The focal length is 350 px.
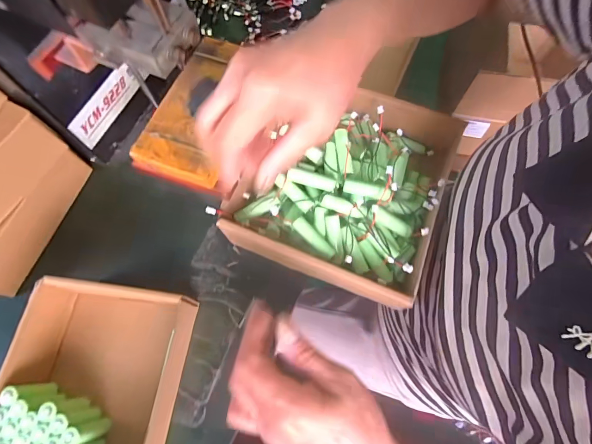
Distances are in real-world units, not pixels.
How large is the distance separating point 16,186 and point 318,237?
29.8 centimetres

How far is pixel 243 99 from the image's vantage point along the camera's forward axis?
0.657ft

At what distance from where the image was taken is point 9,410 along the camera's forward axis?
300 mm

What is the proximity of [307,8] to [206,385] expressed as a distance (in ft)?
1.674

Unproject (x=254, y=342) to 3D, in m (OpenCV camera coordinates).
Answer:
(-0.027, 0.081, 0.235)

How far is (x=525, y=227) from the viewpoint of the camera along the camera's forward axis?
0.218 meters

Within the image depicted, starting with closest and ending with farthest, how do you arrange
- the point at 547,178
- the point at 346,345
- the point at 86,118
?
the point at 547,178 < the point at 86,118 < the point at 346,345

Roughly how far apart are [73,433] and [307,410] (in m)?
0.208

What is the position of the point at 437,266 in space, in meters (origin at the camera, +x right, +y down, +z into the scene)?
(0.140, 0.044, 0.333)

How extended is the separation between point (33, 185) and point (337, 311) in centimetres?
40.8

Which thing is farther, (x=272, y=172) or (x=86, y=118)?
(x=86, y=118)

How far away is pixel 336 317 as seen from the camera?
526 millimetres

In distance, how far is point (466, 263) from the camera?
26.9cm

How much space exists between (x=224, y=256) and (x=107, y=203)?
164 mm

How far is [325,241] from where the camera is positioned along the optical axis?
328 mm

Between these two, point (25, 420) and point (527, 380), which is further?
point (25, 420)

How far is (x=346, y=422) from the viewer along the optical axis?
0.214 metres

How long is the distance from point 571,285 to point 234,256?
0.968 feet

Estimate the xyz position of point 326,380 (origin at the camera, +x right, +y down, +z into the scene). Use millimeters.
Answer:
(21, 104, 226)

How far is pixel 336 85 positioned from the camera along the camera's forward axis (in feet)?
0.688

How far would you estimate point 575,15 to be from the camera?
228 mm

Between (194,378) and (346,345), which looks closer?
(194,378)

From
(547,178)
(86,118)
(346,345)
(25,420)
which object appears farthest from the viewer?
(346,345)
